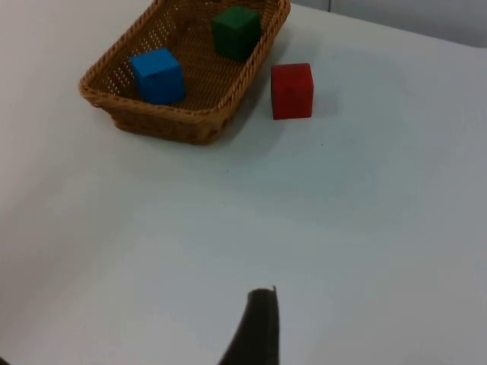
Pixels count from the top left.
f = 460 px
Operator: Can you confirm whether the red cube located at x=291, y=90 is narrower than 4 cm? Answer yes or no.
Robot: no
Operator: Horizontal direction for moving the basket located at x=160, y=125 to the red cube located at x=291, y=90? (left/right)
Robot: right
Operator: Is the green cube located at x=237, y=32 down or up from the red cube located at x=291, y=90 as it appears in the image?
Robot: up
Operator: To move the basket located at x=160, y=125 onto the spot where the green cube located at x=237, y=32 is, which way and how far in camera left/right, up/down and forward/back? A rough figure will do.
Robot: right by 9 cm, up by 14 cm, forward by 8 cm
Operator: Taking the blue cube located at x=157, y=74 as reference, does the green cube located at x=237, y=32 lie to the right or left of it in the picture?
Robot: right
